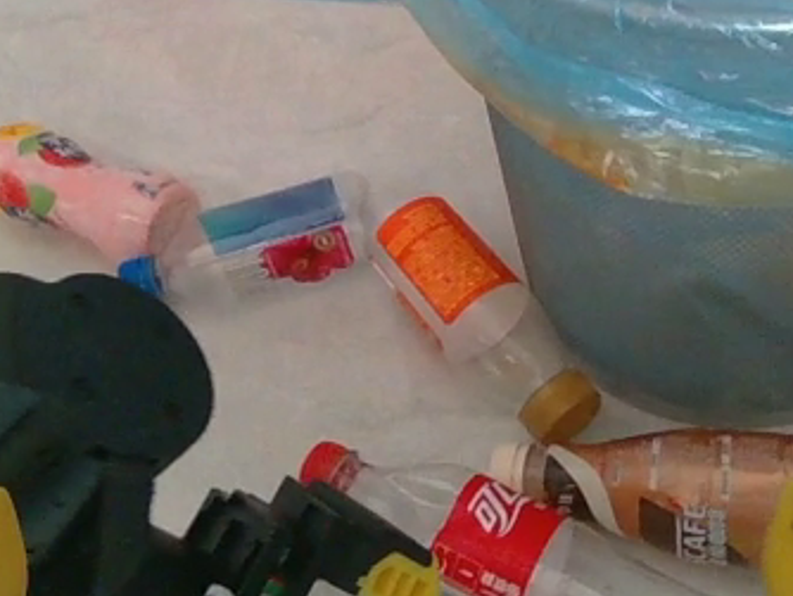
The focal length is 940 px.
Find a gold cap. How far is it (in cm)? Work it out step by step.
Location: (563, 404)
Opposite edges: (530, 434), (593, 382)
Apparent span = sqrt((593 - 530)^2 + (434 - 382)^2) = 82 px
True span ≈ 4.0 cm
Depth = focal length * true span / apparent span = 940 * 4.0 / 82 = 45.9 cm
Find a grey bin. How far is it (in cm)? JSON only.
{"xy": [749, 179], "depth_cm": 29.9}
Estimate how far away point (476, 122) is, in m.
0.659
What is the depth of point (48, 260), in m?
0.648
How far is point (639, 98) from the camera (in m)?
0.292
